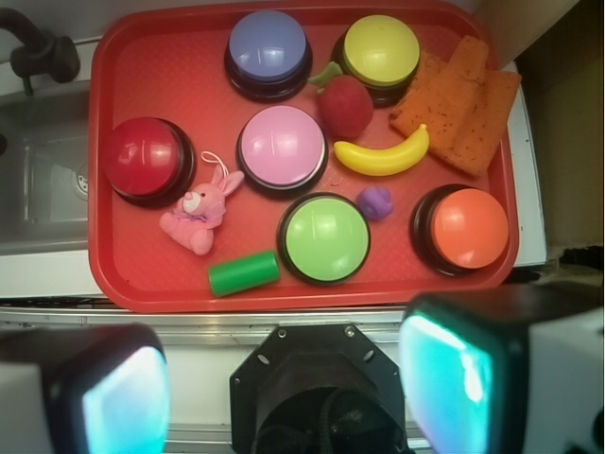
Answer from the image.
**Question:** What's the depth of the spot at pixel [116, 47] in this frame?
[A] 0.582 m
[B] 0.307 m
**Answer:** B

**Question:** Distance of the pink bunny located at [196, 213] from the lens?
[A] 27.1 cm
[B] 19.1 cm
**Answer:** A

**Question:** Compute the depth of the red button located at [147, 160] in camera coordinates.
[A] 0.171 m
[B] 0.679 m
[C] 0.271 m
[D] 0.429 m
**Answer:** C

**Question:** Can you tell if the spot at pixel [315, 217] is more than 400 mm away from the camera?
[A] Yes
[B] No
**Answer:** B

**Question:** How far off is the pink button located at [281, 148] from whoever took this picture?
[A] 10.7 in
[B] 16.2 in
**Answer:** A

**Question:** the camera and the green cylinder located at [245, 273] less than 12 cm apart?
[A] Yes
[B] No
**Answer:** B

